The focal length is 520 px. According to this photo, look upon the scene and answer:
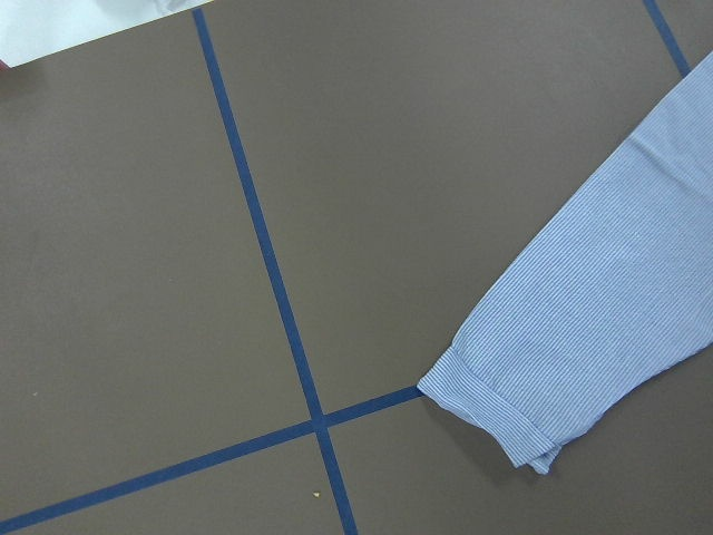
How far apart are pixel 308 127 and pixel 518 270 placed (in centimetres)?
22.2

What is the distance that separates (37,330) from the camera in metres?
0.44

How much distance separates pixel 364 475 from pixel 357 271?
16.3 centimetres

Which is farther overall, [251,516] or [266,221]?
[266,221]

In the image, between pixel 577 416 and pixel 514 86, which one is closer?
pixel 577 416

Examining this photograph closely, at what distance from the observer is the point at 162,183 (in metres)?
0.46

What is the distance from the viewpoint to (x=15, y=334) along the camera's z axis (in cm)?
43.9

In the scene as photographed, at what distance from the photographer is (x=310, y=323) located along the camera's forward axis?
430 millimetres

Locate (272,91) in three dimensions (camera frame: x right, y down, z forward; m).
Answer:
(-0.077, -0.163, 0.473)

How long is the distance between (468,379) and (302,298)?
150 millimetres

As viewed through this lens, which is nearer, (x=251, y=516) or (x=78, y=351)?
(x=251, y=516)

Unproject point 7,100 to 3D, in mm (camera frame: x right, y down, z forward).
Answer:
(-328, -159, 483)

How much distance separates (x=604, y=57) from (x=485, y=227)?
0.20 meters

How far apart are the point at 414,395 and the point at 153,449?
214 millimetres

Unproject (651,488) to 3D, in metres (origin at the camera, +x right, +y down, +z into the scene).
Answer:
(0.225, 0.167, 0.394)

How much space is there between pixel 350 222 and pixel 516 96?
18.7 centimetres

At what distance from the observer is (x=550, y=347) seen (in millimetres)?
417

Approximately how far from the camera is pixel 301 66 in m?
0.48

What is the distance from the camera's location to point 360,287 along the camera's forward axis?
17.10 inches

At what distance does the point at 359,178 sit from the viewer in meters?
0.45

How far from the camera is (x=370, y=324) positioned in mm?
428
